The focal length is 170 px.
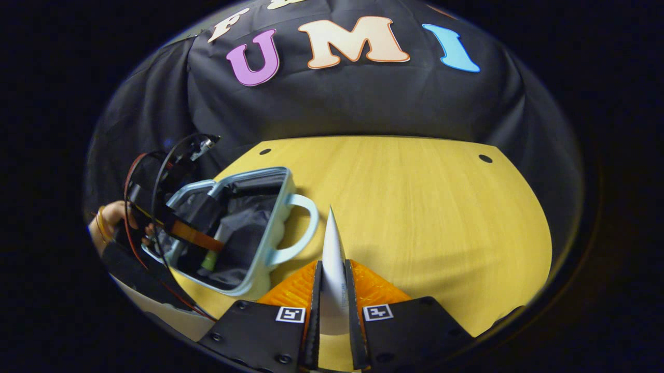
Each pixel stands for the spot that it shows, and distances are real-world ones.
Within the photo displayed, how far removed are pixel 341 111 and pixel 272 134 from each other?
360 mm

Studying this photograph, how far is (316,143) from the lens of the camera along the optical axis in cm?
64.8

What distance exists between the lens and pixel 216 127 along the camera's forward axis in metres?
0.73

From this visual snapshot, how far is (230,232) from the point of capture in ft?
1.06

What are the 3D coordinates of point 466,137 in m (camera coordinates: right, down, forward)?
(0.573, -0.263, 0.495)

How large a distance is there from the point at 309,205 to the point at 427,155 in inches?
16.51

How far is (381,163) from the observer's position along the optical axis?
1.530ft

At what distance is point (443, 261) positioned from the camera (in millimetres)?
211

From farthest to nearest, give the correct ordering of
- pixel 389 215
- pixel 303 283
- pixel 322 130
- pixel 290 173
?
pixel 322 130
pixel 290 173
pixel 389 215
pixel 303 283

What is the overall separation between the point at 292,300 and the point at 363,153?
0.52 meters

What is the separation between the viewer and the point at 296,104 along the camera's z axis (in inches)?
22.91

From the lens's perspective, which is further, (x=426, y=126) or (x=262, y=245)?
(x=426, y=126)

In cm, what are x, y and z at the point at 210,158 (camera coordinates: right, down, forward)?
(-77.7, -24.1, 83.7)

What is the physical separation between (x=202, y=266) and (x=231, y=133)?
0.80 meters

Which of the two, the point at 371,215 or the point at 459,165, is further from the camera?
the point at 459,165

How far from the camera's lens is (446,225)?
267 millimetres

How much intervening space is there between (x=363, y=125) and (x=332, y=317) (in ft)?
2.18

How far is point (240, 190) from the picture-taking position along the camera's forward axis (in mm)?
411

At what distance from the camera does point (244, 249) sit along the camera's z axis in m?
0.28

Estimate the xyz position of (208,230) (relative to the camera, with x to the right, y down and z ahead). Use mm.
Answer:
(-291, 104, 304)

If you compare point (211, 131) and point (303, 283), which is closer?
point (303, 283)

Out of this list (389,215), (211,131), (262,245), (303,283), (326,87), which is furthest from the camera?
(211,131)

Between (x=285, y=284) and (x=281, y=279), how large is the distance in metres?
0.19
